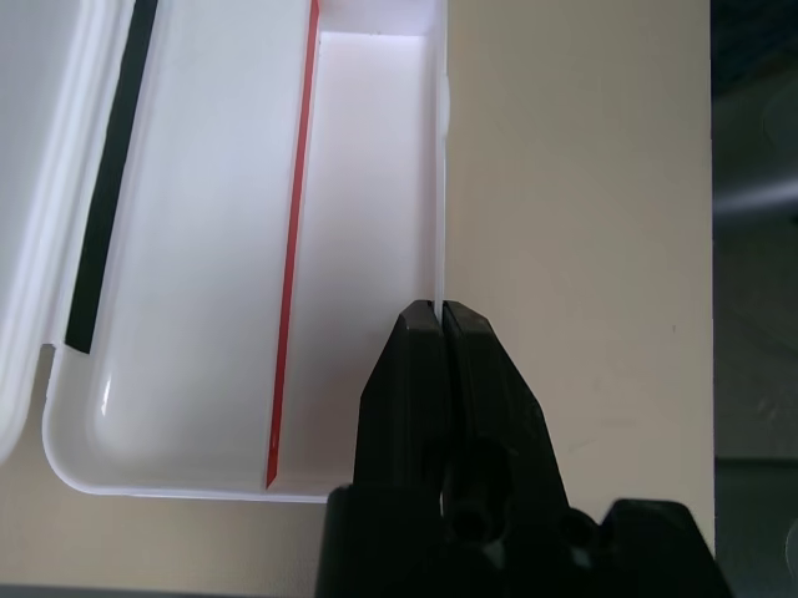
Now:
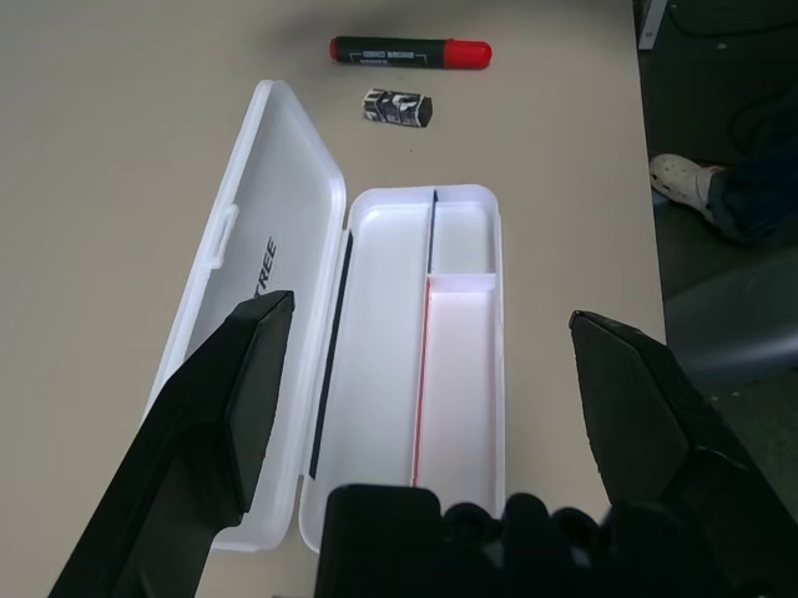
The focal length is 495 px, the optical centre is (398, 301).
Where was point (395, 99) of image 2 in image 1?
out of view
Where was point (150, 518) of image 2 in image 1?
on the gripper
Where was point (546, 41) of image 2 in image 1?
out of view
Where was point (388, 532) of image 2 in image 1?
on the gripper
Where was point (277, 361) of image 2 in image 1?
on the gripper
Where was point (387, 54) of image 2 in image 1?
out of view
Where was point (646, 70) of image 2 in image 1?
out of view
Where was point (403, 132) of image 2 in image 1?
out of view
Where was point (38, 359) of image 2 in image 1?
out of view
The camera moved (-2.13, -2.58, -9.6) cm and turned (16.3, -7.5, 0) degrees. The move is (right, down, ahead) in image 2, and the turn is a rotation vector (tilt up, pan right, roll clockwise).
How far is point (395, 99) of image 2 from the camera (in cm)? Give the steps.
In image 1: out of view, so can't triangulate
Depth ~ 33.0 cm
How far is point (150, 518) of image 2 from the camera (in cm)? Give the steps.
In image 1: it moves with the camera, so can't triangulate
Depth ~ 6.6 cm
